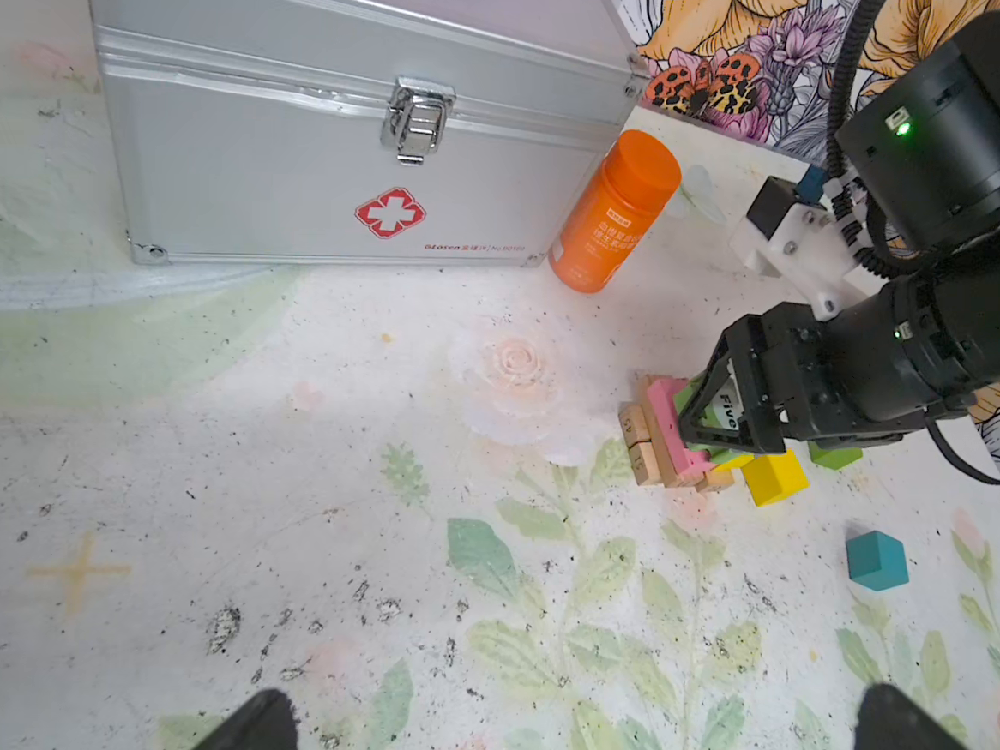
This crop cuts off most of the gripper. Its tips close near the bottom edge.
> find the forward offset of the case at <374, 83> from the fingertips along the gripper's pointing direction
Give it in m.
0.241m forward.
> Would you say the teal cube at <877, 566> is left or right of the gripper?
My answer: right.
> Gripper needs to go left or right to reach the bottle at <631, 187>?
Hmm, right.
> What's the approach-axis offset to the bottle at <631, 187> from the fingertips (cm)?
Estimated 33.7cm.
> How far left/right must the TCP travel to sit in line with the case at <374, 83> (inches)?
That's 3.6in to the left.
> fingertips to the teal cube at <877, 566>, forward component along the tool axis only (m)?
The teal cube at <877, 566>: 0.272m.
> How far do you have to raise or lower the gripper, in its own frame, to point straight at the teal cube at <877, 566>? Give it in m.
It's 0.216m down.
